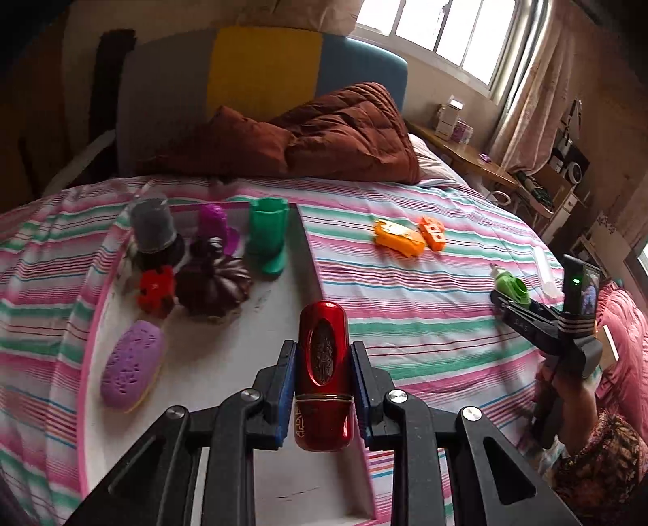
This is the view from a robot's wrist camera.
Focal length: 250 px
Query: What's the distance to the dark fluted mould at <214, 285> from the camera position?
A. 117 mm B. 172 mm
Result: B. 172 mm
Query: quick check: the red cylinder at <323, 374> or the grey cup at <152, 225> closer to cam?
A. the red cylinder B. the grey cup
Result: A. the red cylinder
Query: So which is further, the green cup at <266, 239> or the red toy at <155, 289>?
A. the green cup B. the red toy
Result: A. the green cup
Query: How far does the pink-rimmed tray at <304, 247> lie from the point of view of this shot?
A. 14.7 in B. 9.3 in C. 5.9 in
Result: B. 9.3 in
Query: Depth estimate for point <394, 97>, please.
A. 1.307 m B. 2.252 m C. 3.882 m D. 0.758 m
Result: D. 0.758 m
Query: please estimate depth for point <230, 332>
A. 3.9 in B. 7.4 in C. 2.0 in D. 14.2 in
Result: B. 7.4 in
